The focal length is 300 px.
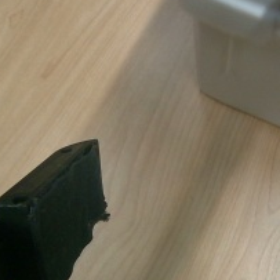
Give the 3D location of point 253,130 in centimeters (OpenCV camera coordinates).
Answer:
(9.3, -0.8, 23.6)

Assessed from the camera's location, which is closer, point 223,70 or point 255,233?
point 223,70

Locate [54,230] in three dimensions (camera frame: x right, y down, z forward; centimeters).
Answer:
(-2.0, 2.2, 7.5)

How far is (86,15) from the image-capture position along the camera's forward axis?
0.294 metres

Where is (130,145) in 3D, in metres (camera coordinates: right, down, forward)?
(-0.007, 0.005, 0.254)

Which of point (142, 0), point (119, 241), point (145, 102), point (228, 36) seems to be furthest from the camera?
point (142, 0)

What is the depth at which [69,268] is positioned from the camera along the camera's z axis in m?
0.080

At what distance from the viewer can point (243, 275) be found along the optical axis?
8.26 inches

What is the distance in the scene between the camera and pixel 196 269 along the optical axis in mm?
218

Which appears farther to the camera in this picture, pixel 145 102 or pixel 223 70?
pixel 145 102

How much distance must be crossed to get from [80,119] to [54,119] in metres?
0.023

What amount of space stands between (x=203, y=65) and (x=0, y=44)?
20.2 centimetres

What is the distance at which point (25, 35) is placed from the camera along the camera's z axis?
30.1 cm

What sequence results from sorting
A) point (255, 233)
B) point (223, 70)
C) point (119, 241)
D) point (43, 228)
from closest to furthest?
1. point (43, 228)
2. point (223, 70)
3. point (255, 233)
4. point (119, 241)

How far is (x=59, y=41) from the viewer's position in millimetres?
292

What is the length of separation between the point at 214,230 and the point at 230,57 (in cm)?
13.0

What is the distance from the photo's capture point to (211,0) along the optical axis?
0.124m

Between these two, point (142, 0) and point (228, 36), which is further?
point (142, 0)

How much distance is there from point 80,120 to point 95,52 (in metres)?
0.064

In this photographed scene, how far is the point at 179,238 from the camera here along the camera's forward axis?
0.226m

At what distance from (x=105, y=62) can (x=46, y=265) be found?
0.229 metres

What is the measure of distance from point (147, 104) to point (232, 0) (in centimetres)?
14.6

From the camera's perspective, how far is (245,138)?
236 millimetres
